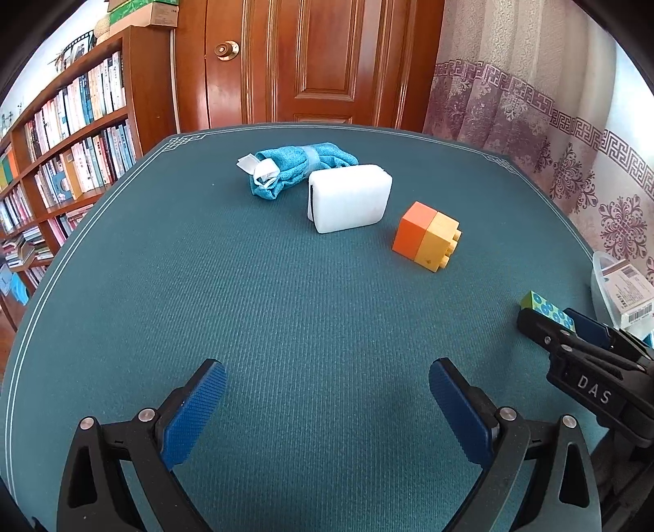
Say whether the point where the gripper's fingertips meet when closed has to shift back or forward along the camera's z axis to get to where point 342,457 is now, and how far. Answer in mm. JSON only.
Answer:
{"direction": "back", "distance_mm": 32}

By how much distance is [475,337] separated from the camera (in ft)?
0.470

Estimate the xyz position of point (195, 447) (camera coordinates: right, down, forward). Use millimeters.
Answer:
(-66, 79, 93)

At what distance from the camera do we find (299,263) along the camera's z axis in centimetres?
17.3

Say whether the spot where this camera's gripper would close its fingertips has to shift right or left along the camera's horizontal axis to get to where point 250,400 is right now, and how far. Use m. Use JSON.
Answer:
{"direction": "left", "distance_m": 0.039}

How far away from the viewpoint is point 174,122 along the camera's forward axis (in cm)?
60.3

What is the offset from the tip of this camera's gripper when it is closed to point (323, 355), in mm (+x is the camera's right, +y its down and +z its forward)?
(-3, 1, 2)

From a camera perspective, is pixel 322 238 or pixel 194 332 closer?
pixel 194 332

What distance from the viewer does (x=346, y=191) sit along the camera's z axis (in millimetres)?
169

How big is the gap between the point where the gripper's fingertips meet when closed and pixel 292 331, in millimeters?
25

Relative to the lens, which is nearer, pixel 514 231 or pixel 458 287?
pixel 458 287

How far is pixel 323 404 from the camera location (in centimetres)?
11.6

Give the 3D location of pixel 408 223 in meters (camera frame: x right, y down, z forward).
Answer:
(0.055, -0.044, 0.164)

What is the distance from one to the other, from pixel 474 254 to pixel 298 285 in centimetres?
15.5

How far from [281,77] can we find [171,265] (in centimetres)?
74.3

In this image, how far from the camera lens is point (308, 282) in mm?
163

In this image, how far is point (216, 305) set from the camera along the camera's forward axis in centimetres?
14.7

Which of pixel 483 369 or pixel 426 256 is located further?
pixel 426 256

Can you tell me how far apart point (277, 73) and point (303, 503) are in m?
0.896

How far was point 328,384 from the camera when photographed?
0.123 meters

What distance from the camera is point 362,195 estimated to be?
176mm

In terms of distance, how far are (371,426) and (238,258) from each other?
5.51 inches

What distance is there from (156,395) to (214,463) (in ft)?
0.165

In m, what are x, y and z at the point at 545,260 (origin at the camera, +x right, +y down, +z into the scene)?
(0.244, -0.031, 0.206)

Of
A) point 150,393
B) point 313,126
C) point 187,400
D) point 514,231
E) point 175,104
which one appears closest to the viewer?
point 187,400

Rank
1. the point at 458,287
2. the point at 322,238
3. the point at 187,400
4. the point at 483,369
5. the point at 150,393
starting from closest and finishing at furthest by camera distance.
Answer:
the point at 187,400, the point at 150,393, the point at 483,369, the point at 458,287, the point at 322,238
